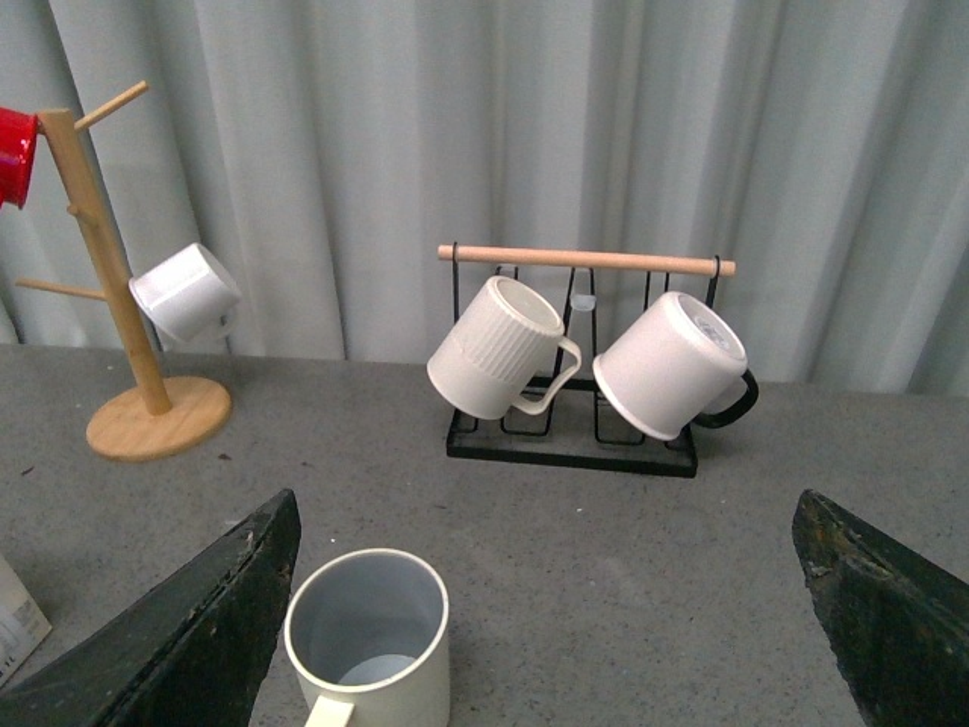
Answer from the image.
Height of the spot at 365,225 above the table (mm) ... 162
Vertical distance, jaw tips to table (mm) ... 281
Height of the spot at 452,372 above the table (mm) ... 97
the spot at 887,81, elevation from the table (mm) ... 302
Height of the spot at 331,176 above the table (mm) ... 211
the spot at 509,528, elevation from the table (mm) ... 0
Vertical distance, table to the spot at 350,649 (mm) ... 23
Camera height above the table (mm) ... 352
